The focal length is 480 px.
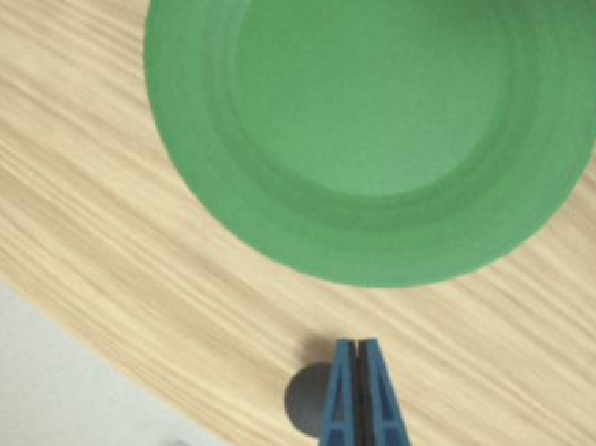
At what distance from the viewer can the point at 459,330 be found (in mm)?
304

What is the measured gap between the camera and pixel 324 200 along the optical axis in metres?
0.289

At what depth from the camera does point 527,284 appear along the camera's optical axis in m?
0.275

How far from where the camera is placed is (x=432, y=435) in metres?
0.354

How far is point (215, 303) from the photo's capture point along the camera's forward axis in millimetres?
361

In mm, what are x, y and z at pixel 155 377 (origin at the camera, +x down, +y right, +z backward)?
(144, -137, -429)

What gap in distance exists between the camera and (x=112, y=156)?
0.331 m

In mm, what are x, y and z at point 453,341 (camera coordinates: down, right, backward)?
(79, 106, -310)

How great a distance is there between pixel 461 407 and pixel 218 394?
0.212m

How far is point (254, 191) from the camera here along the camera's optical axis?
29.5 centimetres

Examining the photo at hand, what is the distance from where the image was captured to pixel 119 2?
277 millimetres

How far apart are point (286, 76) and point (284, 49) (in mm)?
15
